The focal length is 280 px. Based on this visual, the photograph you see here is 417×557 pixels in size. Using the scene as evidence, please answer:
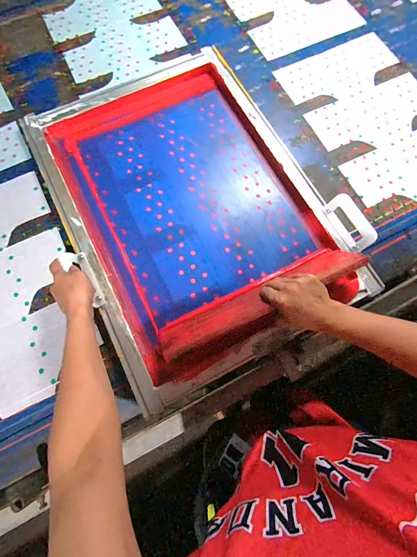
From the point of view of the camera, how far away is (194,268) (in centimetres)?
60.5

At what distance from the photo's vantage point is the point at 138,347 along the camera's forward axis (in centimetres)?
54.7

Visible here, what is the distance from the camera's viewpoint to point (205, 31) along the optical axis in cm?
79.5

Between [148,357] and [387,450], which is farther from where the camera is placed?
[148,357]

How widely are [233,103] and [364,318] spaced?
59.7cm

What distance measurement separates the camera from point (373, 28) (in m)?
0.803

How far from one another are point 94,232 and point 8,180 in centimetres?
27.1

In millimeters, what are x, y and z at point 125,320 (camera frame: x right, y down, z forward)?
(-163, 83, 550)

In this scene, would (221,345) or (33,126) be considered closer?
(221,345)

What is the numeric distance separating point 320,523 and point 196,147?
2.346 feet

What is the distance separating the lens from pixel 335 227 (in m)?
0.601

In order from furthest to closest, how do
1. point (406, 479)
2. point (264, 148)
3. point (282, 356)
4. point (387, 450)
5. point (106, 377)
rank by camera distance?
point (264, 148), point (282, 356), point (106, 377), point (387, 450), point (406, 479)

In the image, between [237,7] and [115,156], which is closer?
[115,156]

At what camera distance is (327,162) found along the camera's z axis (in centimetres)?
67.0

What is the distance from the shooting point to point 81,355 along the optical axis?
16.29 inches

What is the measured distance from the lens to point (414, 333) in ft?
1.290

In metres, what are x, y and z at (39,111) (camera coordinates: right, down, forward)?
(-0.434, -0.429, 0.718)

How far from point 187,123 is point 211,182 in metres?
0.187

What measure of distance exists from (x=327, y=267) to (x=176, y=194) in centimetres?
36.9

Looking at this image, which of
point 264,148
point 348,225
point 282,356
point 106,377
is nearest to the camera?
point 106,377

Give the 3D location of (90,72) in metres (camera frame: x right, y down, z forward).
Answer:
(-0.321, -0.562, 0.763)

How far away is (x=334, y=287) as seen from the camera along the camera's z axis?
0.570 metres

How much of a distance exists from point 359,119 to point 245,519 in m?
0.845
